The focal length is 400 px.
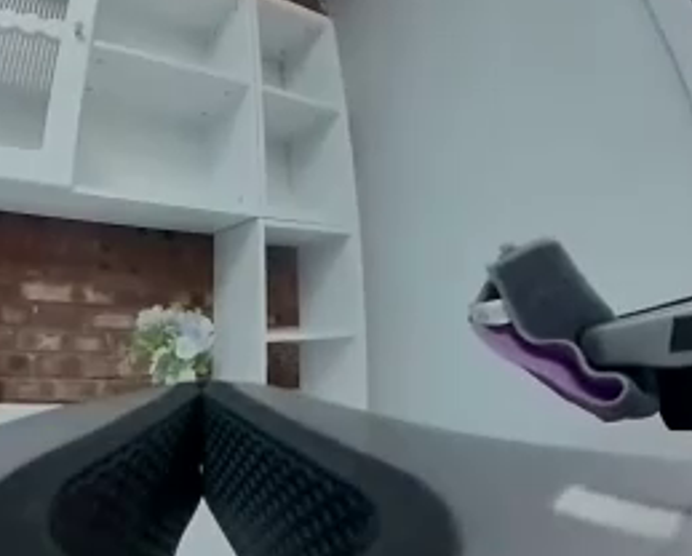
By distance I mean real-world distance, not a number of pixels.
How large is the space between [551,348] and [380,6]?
1.625 m

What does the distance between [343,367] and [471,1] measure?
1210mm

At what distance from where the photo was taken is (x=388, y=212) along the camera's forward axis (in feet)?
4.791

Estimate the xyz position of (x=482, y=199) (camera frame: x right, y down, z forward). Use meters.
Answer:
(0.413, -0.222, 1.236)

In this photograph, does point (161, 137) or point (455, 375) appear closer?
point (161, 137)

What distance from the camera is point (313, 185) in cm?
115.6

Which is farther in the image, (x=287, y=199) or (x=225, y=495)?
(x=287, y=199)

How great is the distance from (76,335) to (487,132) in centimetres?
127.3

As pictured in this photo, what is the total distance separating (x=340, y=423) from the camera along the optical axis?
0.315 feet

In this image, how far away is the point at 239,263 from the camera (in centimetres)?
91.0

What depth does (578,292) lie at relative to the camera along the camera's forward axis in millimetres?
267

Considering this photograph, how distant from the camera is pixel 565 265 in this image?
0.902 ft

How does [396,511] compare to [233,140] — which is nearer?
[396,511]

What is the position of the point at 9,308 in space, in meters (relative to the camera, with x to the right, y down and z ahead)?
(-0.737, 0.107, 0.710)

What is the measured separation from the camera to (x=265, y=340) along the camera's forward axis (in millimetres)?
842

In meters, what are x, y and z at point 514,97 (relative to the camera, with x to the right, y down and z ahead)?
(0.521, -0.500, 1.145)

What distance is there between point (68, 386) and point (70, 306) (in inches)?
7.67

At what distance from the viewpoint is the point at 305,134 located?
118.2 centimetres

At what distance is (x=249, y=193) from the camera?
0.865 meters

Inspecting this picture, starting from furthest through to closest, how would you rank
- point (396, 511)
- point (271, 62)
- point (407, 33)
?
point (407, 33) > point (271, 62) > point (396, 511)

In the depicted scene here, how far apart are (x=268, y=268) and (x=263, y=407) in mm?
1138

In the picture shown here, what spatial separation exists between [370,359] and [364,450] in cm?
144.4

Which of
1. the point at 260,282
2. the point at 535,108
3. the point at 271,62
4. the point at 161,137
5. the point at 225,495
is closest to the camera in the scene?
the point at 225,495
